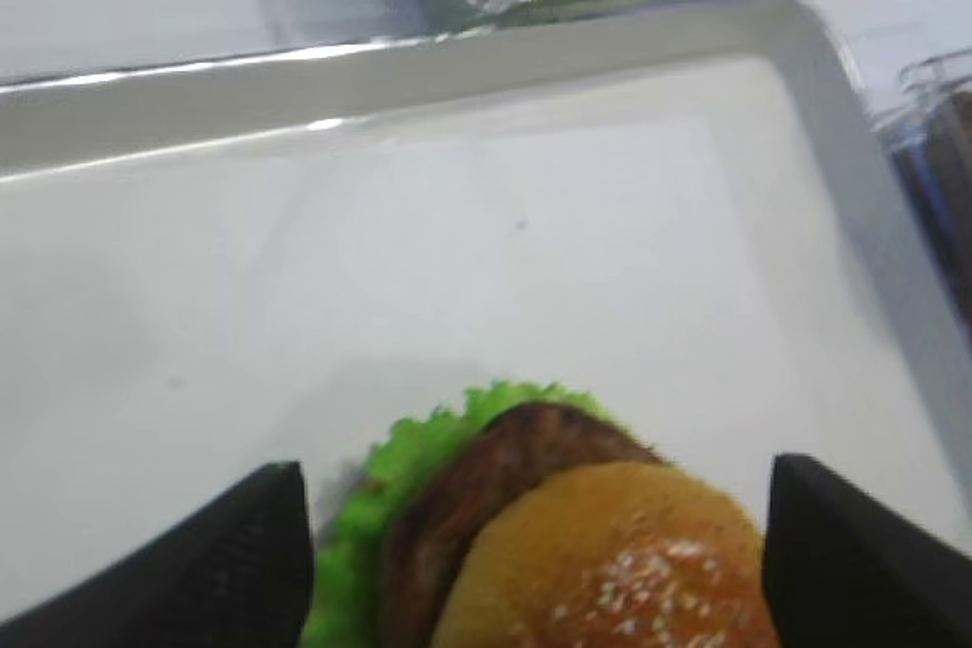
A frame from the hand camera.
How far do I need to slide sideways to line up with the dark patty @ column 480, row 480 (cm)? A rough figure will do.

1 cm left.

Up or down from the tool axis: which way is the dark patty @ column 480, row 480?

Down.

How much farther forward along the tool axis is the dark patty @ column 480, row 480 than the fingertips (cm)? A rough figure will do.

~5 cm.

